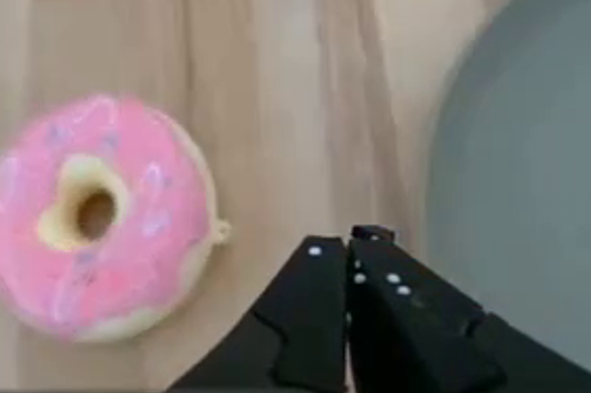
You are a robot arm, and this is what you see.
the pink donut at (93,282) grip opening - 78 millimetres.
